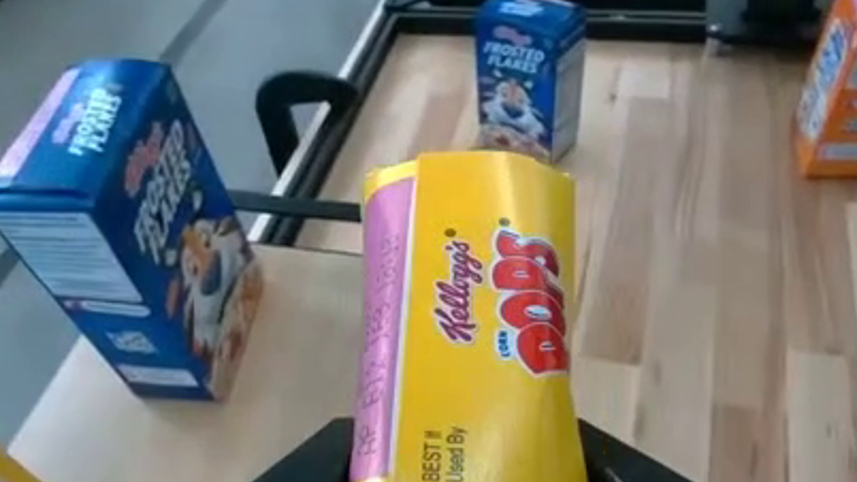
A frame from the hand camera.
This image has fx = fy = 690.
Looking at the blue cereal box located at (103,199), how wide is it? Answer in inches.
~3.1 inches
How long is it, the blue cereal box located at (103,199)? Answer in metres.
~0.125 metres
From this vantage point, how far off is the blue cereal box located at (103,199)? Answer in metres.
~0.214 metres
